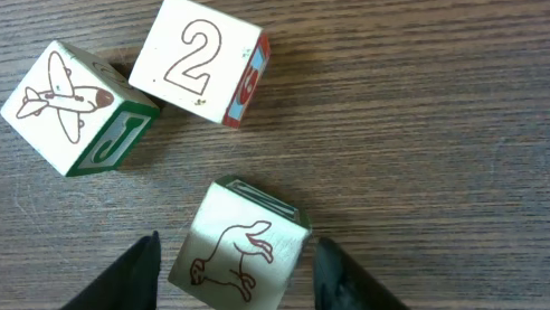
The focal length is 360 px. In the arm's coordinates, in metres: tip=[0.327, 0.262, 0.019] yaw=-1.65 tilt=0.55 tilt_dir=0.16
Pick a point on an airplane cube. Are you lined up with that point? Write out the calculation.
Airplane cube: at (75, 110)
Spot straight below the gripper: (236, 254)
Offset right in the image ≈ -0.047 m
Offset up in the image ≈ 0.038 m
Image right, in the arm's axes = (cos(yaw), sin(yaw)) = (cos(-1.65), sin(-1.65)) = (-0.079, -0.997)
Image up, in the arm's axes = (-sin(yaw), cos(yaw)) = (0.997, -0.079)
Move = offset right × image right + offset up × image up = -0.047 × (-0.079, -0.997) + 0.038 × (0.997, -0.079) = (0.042, 0.044) m
New position = tip + move = (0.327, 0.262) + (0.042, 0.044) = (0.369, 0.306) m
Distance to move = √(0.042² + 0.044²) = 0.061 m
Lined up (within 0.02 m)? 0.061 ≥ 0.02, so no
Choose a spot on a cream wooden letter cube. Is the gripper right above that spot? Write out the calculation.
Cream wooden letter cube: at (236, 261)
Spot straight below the gripper: (236, 254)
Offset right in the image ≈ 0.003 m
Offset up in the image ≈ 0.001 m
Image right, in the arm's axes = (cos(yaw), sin(yaw)) = (cos(-1.65), sin(-1.65)) = (-0.079, -0.997)
Image up, in the arm's axes = (-sin(yaw), cos(yaw)) = (0.997, -0.079)
Move = offset right × image right + offset up × image up = 0.003 × (-0.079, -0.997) + 0.001 × (0.997, -0.079) = (0.001, -0.003) m
New position = tip + move = (0.327, 0.262) + (0.001, -0.003) = (0.328, 0.259) m
Distance to move = √(0.001² + (-0.003)²) = 0.003 m
Lined up (within 0.02 m)? 0.003 < 0.02, so yes
